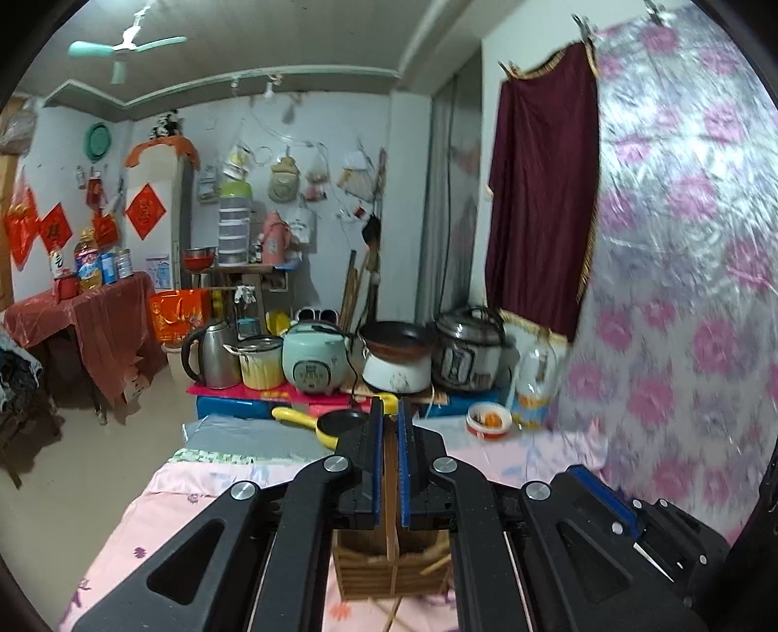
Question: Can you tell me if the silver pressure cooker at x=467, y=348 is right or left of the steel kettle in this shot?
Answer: right

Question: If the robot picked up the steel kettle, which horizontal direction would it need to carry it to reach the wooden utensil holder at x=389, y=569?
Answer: right

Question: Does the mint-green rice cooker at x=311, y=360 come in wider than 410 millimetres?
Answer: nope

